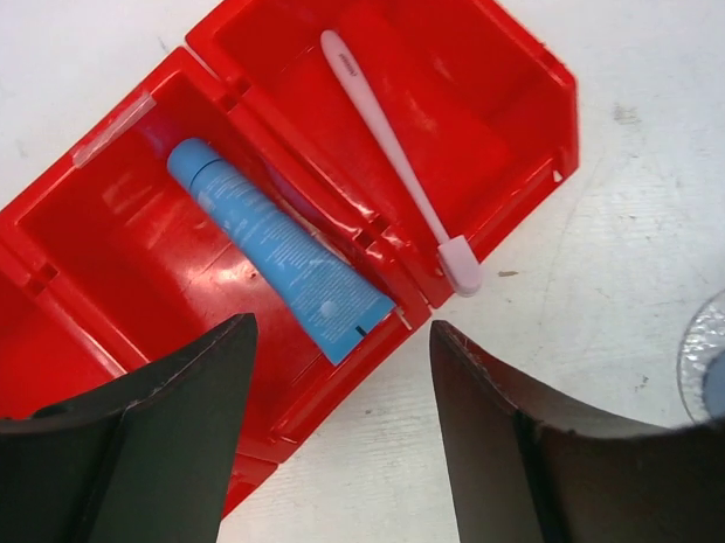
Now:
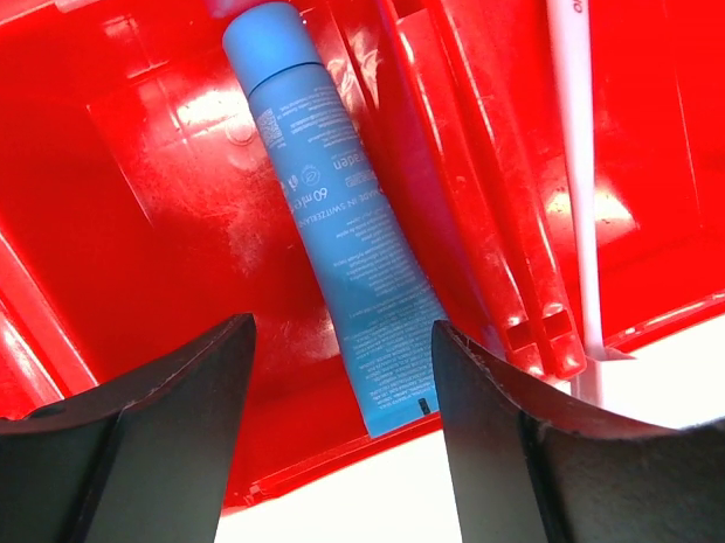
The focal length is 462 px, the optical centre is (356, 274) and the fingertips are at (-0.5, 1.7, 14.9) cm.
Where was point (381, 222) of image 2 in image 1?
[285, 225]
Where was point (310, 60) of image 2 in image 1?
[215, 158]
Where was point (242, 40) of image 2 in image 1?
[176, 163]
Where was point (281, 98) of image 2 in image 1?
[205, 183]
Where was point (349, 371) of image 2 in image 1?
[303, 326]
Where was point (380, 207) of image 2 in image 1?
[281, 218]
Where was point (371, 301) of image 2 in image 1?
[296, 273]
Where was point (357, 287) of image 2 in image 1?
[284, 268]
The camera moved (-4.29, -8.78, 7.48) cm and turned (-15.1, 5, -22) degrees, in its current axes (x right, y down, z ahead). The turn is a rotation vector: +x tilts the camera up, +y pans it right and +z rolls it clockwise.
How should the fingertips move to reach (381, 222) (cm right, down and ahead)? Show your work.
Match in image 1: (285, 225)
Lens distortion: small
Corrected for the turn = (285, 225) rotated by (15.1, -5, 22) degrees = (287, 62)
Parallax in y = 62 - 222 = -160 px
Pixels from centre = 62 - 274 = -212 px
Depth = (focal length * move down - pixels from centre * move ahead) / parallax = (462 * (-8.78) - (-212) * 7.48) / (-160) = (-4056.36 - (-1585.76)) / (-160) = -2470.6 / (-160) = 15.4 cm
Right of the camera = (x - centre x) * depth / focal length = (381 - 356) * 15.4 / 462 = 0.8 cm
Down from the camera = (y - centre y) * depth / focal length = (222 - 274) * 15.4 / 462 = -1.7 cm
From the fingertips = (right, down, depth) - fingertips = (0.8, -1.7, 15.4) - (-0.5, 1.7, 14.9) = (1.3, -3.4, 0.5) cm
Between the fingers? no
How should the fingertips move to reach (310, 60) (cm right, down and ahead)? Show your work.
Match in image 1: (215, 158)
Lens distortion: small
Corrected for the turn = (215, 158) rotated by (15.1, -5, 22) degrees = (238, -50)
Parallax in y = -50 - 60 = -110 px
Pixels from centre = -50 - 274 = -324 px
Depth = (focal length * move down - pixels from centre * move ahead) / parallax = (462 * (-8.78) - (-324) * 7.48) / (-110) = (-4056.36 - (-2423.52)) / (-110) = -1632.84 / (-110) = 14.8 cm
Right of the camera = (x - centre x) * depth / focal length = (310 - 356) * 14.8 / 462 = -1.5 cm
Down from the camera = (y - centre y) * depth / focal length = (60 - 274) * 14.8 / 462 = -6.9 cm
From the fingertips = (right, down, depth) - fingertips = (-1.5, -6.9, 14.8) - (-0.5, 1.7, 14.9) = (-1.0, -8.6, -0.1) cm
Between the fingers? no
